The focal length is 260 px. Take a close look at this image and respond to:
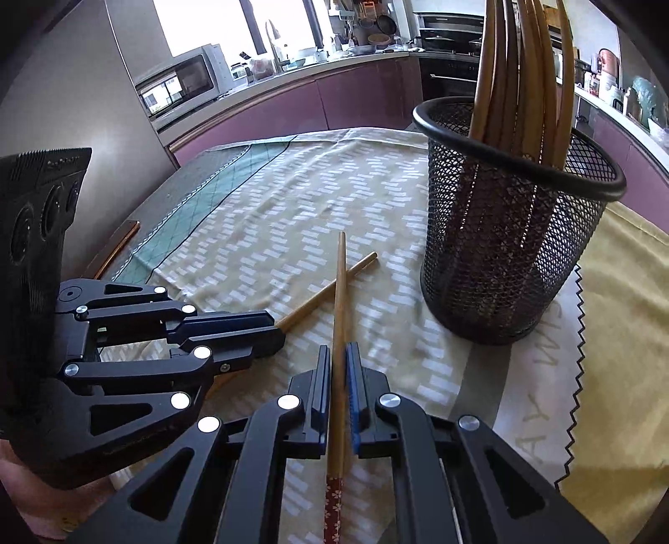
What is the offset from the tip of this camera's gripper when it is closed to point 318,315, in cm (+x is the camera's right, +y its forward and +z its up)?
(-1.1, 1.7, 2.2)

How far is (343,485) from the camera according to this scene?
0.09m

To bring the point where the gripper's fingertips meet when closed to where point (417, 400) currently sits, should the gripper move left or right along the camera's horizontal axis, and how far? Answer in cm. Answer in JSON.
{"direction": "right", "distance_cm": 3.6}

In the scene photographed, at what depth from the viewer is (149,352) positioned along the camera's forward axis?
0.15 metres

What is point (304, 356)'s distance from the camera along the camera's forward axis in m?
0.13

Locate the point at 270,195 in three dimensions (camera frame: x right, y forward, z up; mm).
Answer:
(-65, 236, 94)

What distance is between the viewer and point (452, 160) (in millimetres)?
67

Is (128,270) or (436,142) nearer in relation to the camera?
(436,142)

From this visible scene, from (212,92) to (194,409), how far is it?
1037 millimetres

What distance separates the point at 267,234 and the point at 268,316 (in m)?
0.09

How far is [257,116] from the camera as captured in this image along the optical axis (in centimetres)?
70.6

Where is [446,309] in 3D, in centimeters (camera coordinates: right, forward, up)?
(5.5, 11.9, -1.0)

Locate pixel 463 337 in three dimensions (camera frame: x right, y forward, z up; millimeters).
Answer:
(65, 118, -24)

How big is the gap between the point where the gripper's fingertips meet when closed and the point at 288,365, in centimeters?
2.6

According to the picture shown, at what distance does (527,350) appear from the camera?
0.10m

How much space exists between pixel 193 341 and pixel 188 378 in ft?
0.07

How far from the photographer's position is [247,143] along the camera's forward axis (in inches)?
14.63

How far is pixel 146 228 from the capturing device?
11.28 inches

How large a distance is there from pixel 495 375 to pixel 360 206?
0.513ft

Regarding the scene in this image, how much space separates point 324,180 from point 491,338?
0.20 metres

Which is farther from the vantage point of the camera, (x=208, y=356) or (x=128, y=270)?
(x=128, y=270)

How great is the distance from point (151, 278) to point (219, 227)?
0.285ft

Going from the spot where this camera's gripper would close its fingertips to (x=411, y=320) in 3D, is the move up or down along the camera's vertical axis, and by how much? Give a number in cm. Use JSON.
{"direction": "up", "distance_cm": 2.0}

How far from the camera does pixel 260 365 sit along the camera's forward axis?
0.13 m

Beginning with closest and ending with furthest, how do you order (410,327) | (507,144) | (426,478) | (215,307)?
(426,478), (507,144), (410,327), (215,307)

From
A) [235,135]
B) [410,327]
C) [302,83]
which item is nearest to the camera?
[410,327]

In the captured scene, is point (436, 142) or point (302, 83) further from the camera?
point (302, 83)
